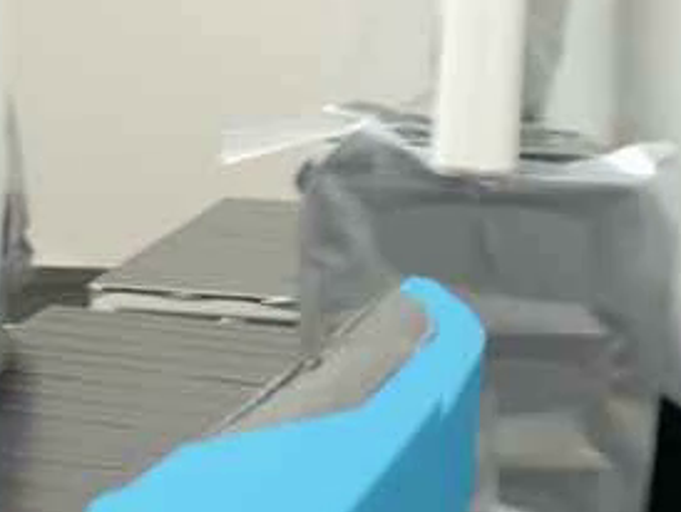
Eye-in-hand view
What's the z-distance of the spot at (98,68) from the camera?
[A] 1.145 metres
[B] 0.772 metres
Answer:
A
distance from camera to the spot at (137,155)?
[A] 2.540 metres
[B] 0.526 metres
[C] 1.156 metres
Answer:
C
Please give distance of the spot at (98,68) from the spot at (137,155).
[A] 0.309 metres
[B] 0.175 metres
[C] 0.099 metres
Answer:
C
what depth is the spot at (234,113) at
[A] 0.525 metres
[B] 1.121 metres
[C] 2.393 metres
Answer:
B
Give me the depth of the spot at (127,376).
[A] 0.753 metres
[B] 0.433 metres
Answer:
B
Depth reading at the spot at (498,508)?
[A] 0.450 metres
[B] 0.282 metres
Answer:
B
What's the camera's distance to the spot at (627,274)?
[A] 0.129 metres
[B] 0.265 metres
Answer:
B
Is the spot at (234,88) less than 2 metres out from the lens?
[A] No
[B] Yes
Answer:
B
